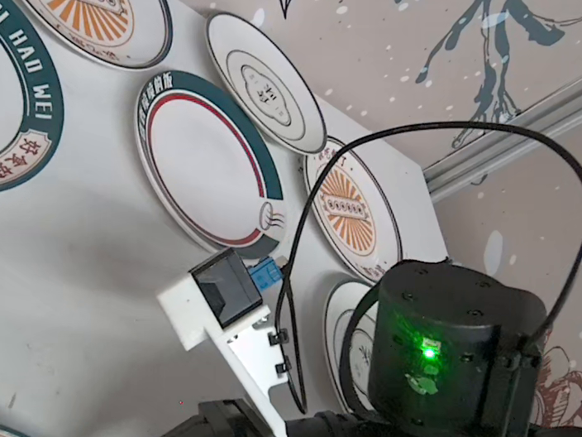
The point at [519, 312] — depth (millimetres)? I'd say 258 millimetres.
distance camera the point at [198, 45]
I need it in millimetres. Somewhere near 589 millimetres.
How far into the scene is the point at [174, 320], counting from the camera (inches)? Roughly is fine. About 10 inches from the camera.
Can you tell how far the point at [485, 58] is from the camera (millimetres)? The point at [485, 58] sits about 822 millimetres away.
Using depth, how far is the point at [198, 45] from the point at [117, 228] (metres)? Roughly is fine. Just about 0.27 metres.
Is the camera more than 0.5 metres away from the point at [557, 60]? yes
